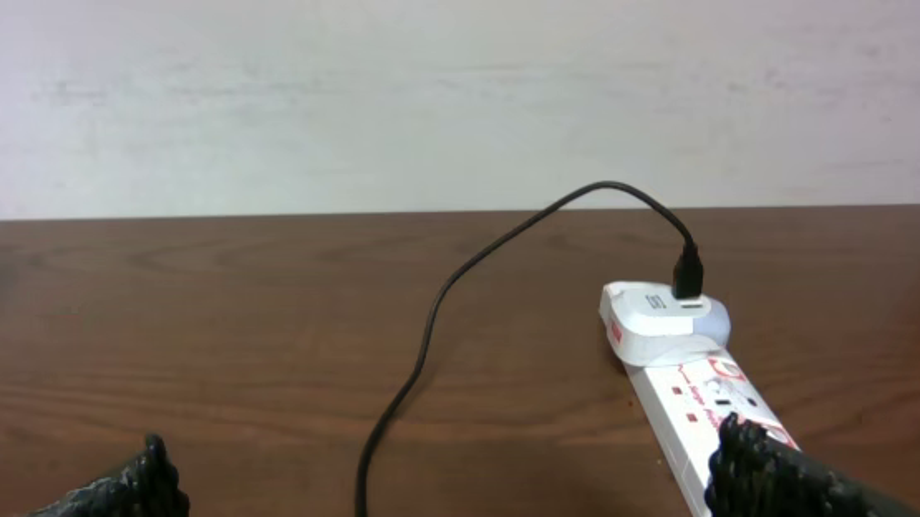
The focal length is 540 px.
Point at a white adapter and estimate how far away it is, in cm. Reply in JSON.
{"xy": [667, 332], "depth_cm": 32.3}
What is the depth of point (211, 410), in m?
0.353
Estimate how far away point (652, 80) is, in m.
0.541
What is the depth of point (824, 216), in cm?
57.9
